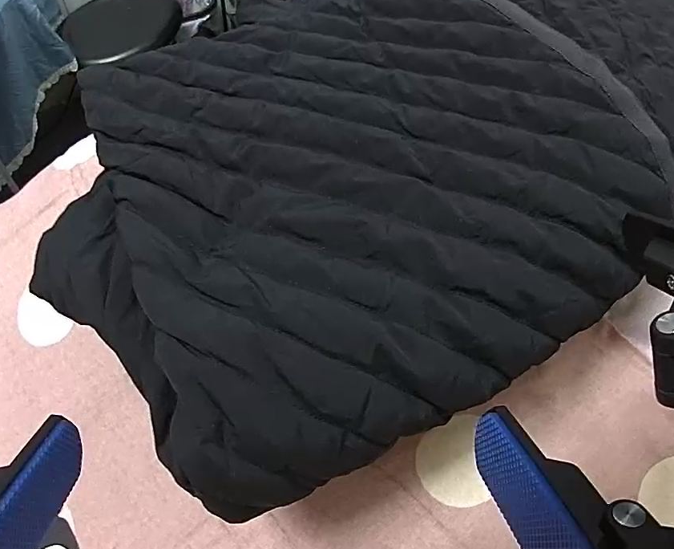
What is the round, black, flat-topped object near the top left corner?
It looks like the seat of a black stool.

Tell me the distance from the camera to the surface at (406,509).
29 cm.

What is the distance between the black stool at (120,26) and the black quilted jacket at (361,183), measured point to point?
98 cm.

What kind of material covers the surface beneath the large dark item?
Fabric

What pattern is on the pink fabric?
Dots

